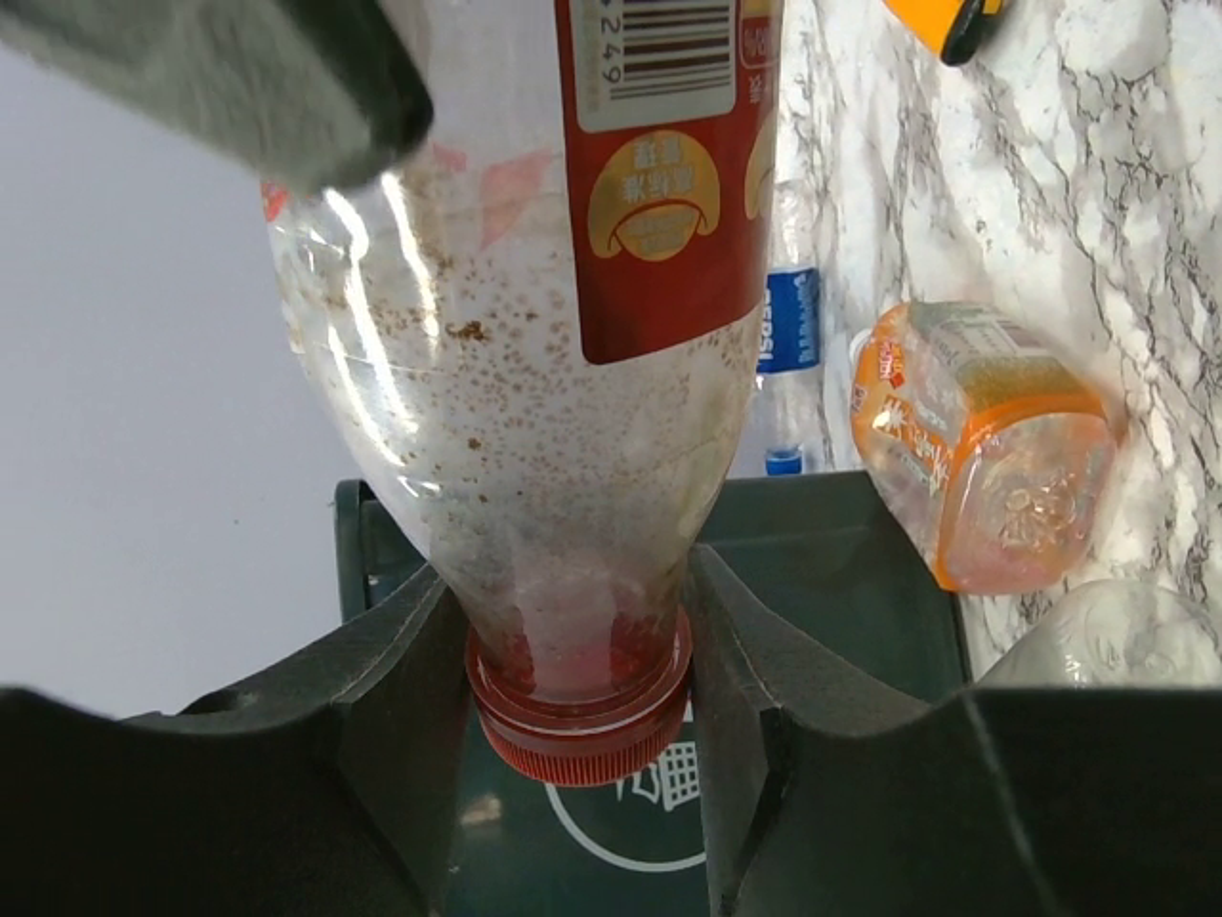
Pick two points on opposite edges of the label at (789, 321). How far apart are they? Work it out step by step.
True size ~ 7.5 cm
Opposite edges: (789, 272), (789, 371)
Size in the image = 371 - 272 = 99 px
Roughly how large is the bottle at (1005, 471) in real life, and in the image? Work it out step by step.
True size ~ 15.3 cm
Opposite edges: (896, 306), (1068, 565)
Size in the image = sqrt((1068 - 896)**2 + (565 - 306)**2) = 311 px
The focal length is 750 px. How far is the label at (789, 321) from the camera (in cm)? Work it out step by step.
Depth = focal length * true size / size in the image = 750 * 7.5 / 99 = 56.8 cm
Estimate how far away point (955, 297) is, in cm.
41.6
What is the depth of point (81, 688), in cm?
63.5
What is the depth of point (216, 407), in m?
0.644
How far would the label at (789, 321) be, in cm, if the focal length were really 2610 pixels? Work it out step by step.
Depth = focal length * true size / size in the image = 2610 * 7.5 / 99 = 197.7 cm
